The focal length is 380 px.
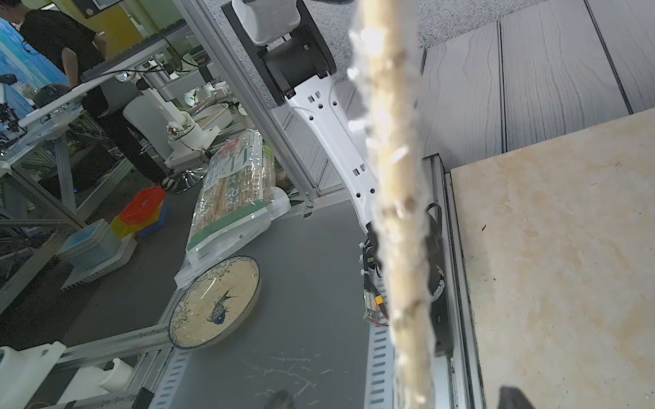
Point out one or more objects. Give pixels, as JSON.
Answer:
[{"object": "clear printed packaging", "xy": [391, 117]}]

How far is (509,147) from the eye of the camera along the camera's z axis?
0.69 metres

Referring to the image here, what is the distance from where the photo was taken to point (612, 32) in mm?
525

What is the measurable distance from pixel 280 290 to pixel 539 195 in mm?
450

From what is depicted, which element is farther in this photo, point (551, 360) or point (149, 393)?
point (149, 393)

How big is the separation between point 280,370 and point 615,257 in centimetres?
47.0

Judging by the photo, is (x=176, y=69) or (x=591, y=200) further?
(x=176, y=69)

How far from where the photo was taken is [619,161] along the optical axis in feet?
1.65

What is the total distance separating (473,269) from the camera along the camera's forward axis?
0.52 m

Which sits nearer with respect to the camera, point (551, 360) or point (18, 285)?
point (551, 360)

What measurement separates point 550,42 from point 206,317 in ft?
2.37

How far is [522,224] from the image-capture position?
520 millimetres

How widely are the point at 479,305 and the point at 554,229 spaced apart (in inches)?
5.92

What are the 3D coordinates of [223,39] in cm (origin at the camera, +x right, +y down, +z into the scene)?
(-16.1, -25.0, 63.9)

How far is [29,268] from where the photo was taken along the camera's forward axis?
2605 millimetres

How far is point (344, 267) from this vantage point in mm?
633

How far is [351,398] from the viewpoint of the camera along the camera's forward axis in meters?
0.48

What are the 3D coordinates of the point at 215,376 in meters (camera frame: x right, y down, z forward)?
(-0.159, 0.238, 0.621)
